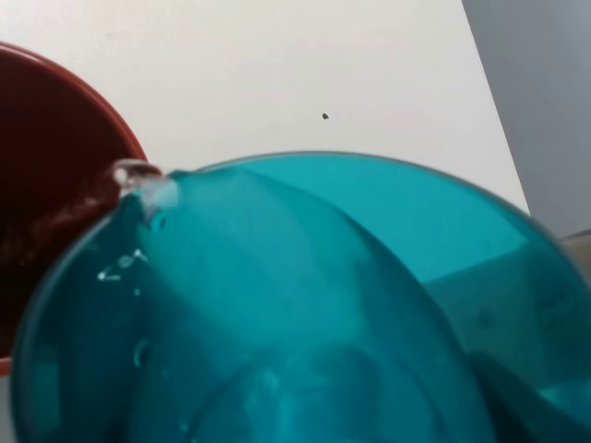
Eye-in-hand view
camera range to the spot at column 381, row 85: 13 in
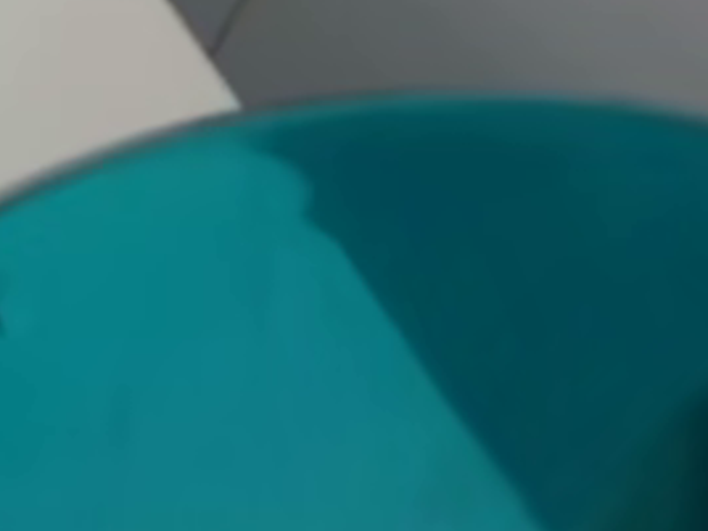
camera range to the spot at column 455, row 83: 23 in
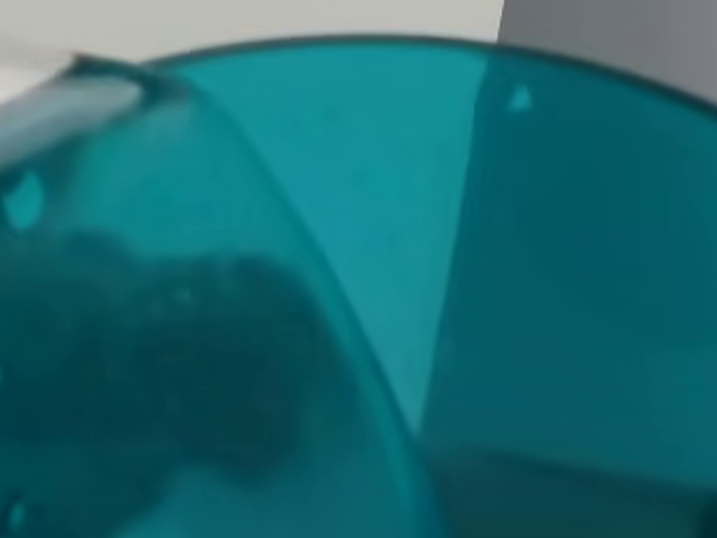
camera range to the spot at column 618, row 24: 21 in
